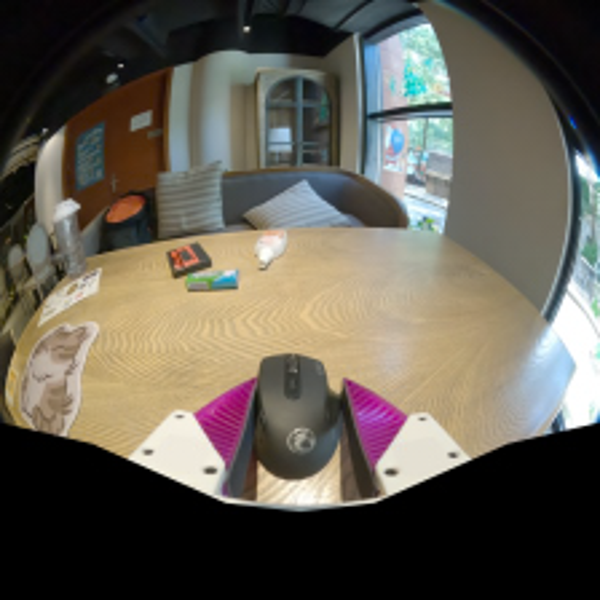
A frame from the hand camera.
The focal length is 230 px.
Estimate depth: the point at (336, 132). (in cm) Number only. 201
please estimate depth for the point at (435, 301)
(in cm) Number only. 33
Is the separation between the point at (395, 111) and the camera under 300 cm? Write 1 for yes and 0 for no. 1
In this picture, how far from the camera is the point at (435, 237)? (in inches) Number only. 24
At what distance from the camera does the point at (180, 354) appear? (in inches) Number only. 10
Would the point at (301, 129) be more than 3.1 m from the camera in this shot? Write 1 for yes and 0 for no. 0
